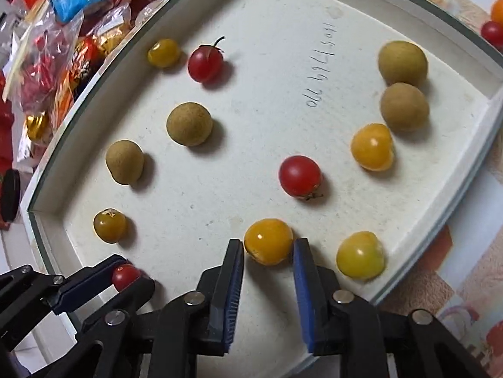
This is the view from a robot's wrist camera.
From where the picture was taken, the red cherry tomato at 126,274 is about 138 mm away.
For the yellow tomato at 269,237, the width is 22 mm.
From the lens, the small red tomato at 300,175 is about 117 mm away.
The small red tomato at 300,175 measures 19 mm across.
